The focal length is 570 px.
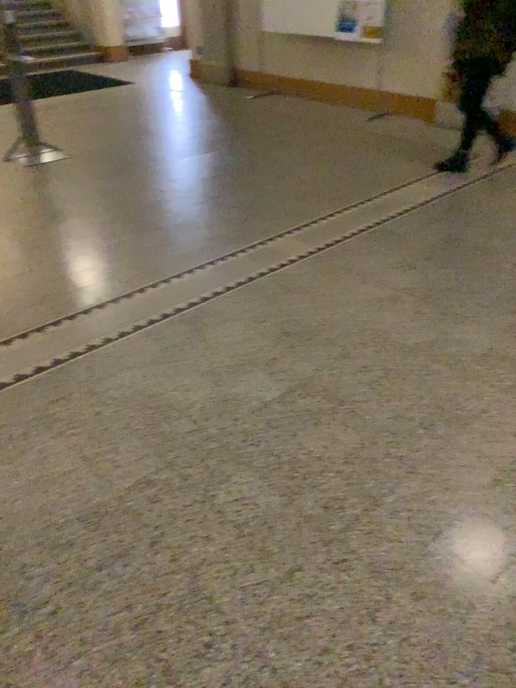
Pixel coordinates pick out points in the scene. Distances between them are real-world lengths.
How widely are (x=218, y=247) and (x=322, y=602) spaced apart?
2399 millimetres

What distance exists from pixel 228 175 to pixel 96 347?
2.55 m

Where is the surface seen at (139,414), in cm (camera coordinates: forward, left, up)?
(222, 46, -30)

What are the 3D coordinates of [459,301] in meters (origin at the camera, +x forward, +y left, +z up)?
(2.91, -1.04, 0.18)

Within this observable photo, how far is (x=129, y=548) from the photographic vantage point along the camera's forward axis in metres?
1.70

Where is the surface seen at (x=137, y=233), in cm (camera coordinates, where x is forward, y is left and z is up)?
(372, 78, 67)

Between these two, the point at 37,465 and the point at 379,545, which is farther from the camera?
the point at 37,465

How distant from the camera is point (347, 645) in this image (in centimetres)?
144

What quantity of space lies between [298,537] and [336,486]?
0.80ft

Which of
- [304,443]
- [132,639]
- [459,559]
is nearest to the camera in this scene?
[132,639]

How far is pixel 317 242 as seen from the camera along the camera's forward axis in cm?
357

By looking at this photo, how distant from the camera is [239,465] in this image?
1980 millimetres

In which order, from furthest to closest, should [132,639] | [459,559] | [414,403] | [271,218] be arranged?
[271,218] > [414,403] > [459,559] > [132,639]

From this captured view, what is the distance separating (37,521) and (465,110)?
404 centimetres

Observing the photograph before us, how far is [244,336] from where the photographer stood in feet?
8.79

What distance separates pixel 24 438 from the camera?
6.94 ft

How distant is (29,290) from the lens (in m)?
3.12

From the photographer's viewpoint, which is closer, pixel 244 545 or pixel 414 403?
pixel 244 545

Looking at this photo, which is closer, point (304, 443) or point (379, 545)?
point (379, 545)

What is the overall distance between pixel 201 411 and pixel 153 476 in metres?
0.37

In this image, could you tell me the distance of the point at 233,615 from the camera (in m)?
1.51

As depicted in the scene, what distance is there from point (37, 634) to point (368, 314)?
6.42 ft

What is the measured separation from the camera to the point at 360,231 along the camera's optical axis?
12.2ft
